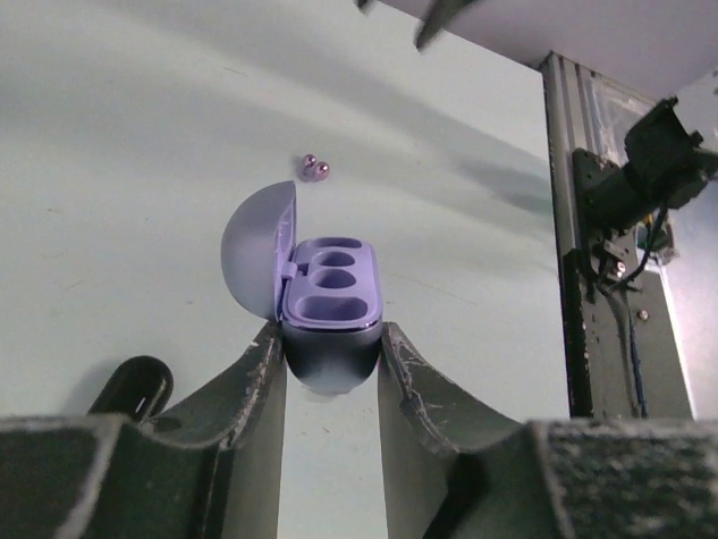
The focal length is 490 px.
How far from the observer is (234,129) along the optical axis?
1.537 feet

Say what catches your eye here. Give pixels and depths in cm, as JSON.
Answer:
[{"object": "lavender charging case", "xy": [330, 295], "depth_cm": 12.8}]

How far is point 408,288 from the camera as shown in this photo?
1.473 feet

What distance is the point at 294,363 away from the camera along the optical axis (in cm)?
12.8

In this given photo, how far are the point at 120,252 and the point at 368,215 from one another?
22.3 centimetres

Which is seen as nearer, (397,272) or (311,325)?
(311,325)

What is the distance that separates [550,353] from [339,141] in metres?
0.298

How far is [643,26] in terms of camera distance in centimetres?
71.4

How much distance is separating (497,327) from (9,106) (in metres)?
0.470

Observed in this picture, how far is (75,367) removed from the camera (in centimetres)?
32.0

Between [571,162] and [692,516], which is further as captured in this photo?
[571,162]

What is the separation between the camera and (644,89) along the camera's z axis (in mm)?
791

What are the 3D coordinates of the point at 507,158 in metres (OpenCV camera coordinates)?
(0.179, -0.135, 0.597)

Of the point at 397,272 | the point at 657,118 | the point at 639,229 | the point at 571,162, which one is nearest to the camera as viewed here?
the point at 397,272

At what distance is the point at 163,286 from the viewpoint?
1.210 ft

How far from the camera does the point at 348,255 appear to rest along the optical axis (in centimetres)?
14.7

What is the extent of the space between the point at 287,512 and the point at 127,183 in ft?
1.330

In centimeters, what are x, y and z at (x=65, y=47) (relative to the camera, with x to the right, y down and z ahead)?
(-27.8, -21.0, 44.8)
